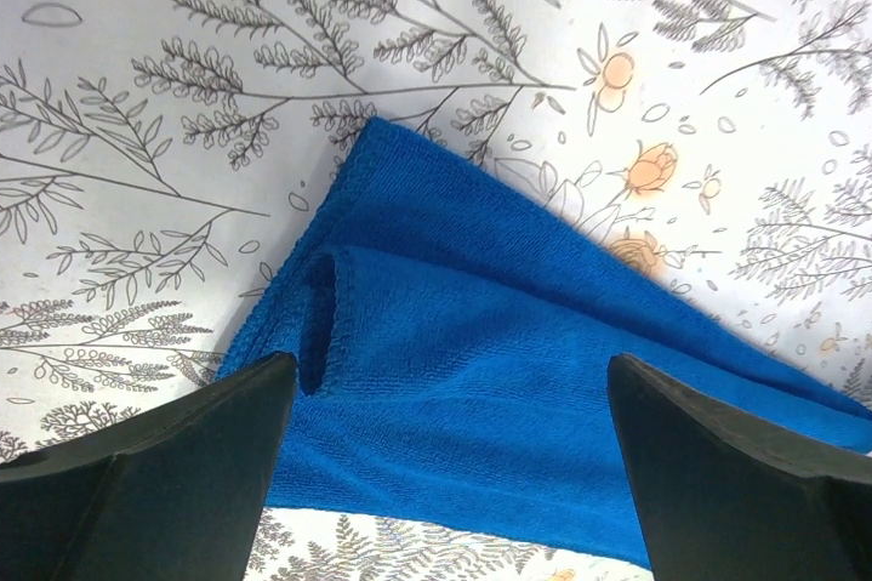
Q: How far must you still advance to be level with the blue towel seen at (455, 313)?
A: 2.1 cm
